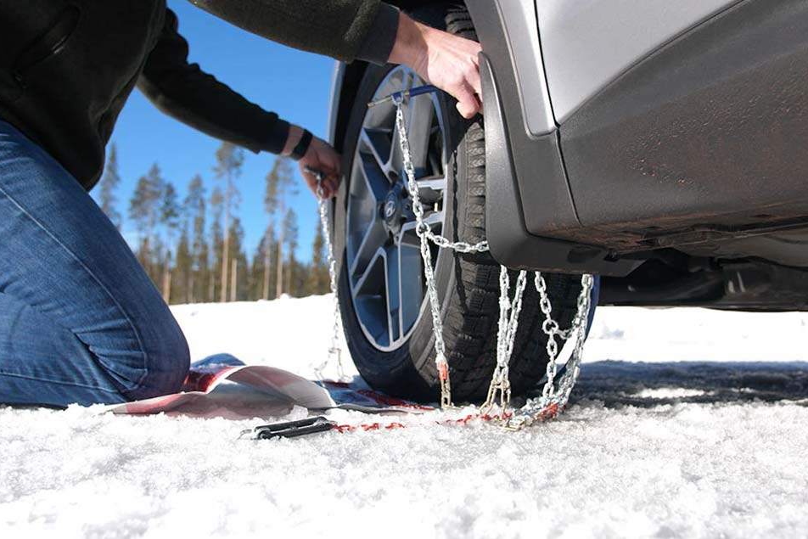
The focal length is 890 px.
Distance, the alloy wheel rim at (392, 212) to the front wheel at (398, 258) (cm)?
About 8.1 cm.
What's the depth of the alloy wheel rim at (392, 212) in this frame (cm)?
About 155.9 cm.
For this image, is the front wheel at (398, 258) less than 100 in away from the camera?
Yes.
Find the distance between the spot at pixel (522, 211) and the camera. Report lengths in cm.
About 114.0 cm.
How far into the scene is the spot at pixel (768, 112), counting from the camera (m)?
About 0.913 m.
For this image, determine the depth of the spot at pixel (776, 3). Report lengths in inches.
About 35.3 in.
